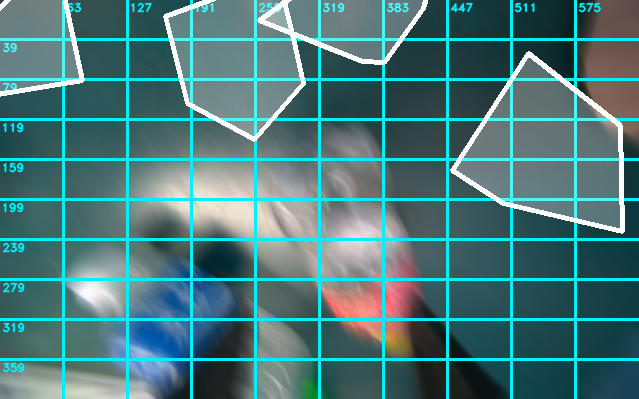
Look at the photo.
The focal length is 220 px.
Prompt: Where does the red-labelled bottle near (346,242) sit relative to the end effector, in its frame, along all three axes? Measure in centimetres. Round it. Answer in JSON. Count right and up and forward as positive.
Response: {"right_cm": 1, "up_cm": 2, "forward_cm": 2}

